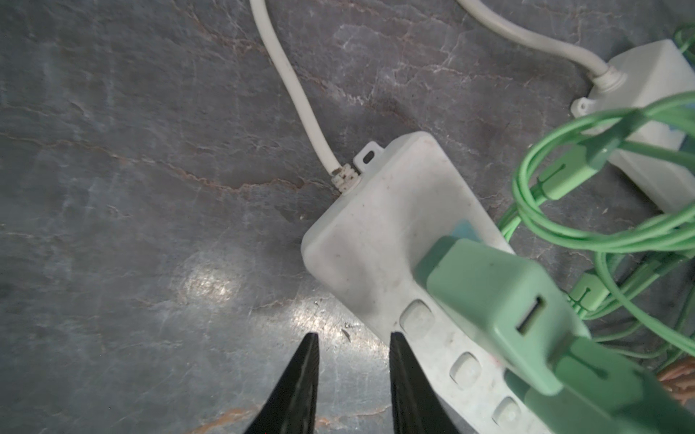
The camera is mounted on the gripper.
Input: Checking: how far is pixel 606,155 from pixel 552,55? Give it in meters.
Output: Around 0.097 meters, point to point.
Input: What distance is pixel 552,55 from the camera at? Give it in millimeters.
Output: Approximately 154 millimeters.
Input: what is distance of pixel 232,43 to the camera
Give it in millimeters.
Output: It's roughly 112 millimeters from the lens.
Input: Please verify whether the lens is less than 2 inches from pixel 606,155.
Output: no
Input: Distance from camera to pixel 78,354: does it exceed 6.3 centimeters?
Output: yes
